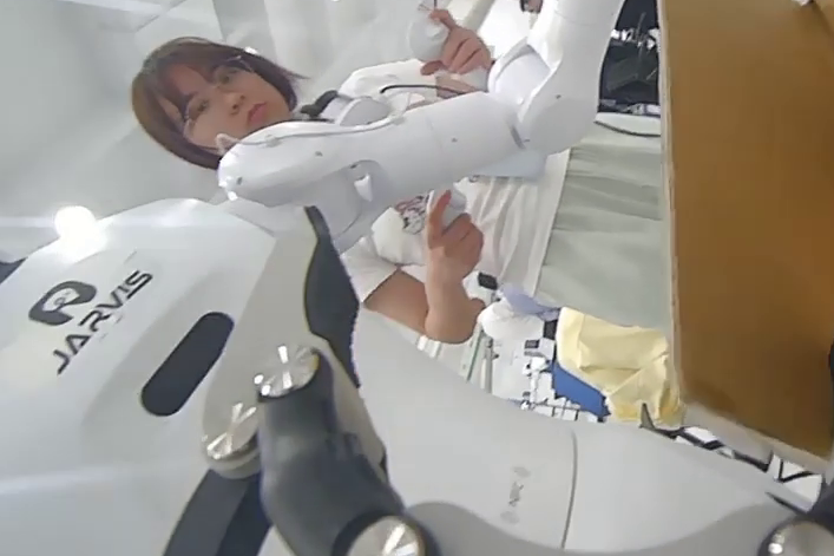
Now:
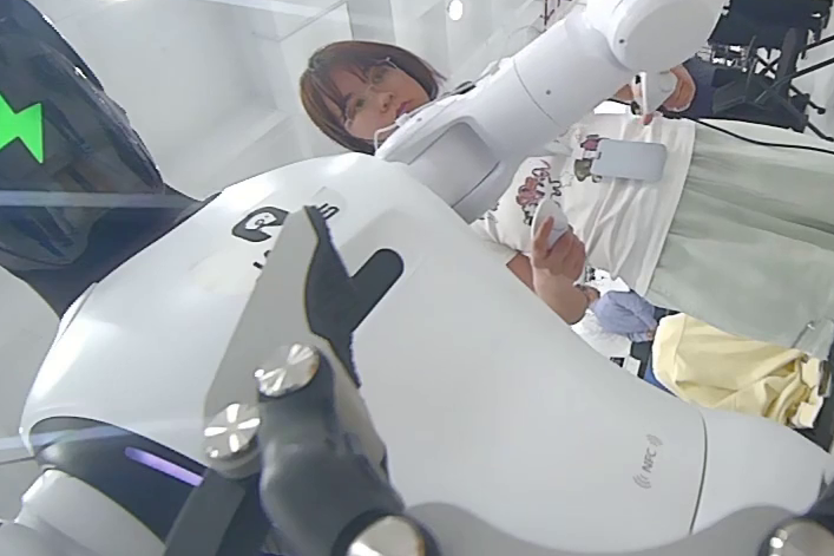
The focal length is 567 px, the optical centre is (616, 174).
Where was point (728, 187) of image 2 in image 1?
[608, 178]
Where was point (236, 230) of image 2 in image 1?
[34, 313]
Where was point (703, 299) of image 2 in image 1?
[588, 292]
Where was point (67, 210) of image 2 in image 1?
out of view
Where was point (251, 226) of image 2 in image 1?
[50, 306]
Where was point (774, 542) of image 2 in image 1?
on the gripper
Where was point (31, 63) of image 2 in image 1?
out of view
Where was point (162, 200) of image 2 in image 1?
out of view
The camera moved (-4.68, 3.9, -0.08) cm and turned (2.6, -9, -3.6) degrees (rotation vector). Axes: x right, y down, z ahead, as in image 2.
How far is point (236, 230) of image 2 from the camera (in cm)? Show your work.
Same point in image 1: (34, 313)
Lens distortion: too large to triangulate
Depth by eye ~ 35.5 cm
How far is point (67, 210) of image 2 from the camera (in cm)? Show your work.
Same point in image 1: out of view, so can't triangulate
Depth by eye ~ 39.7 cm
